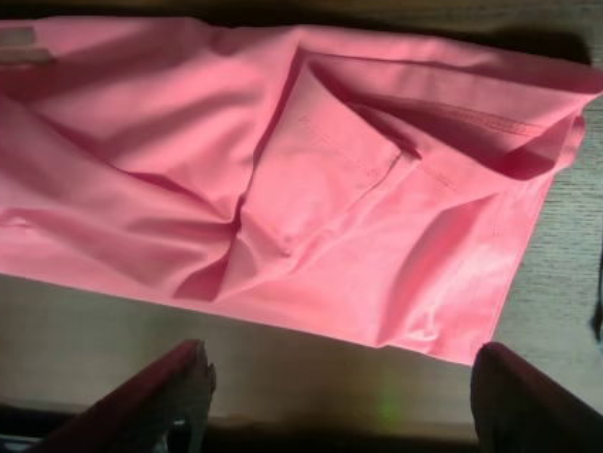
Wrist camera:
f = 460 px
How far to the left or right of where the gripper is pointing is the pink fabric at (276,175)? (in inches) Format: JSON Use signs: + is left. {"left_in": 1.1}
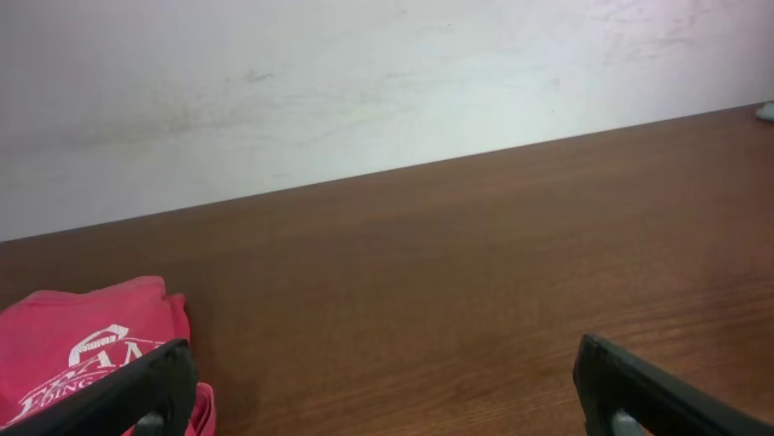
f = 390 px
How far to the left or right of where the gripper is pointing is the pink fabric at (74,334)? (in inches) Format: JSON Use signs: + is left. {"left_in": 9.5}
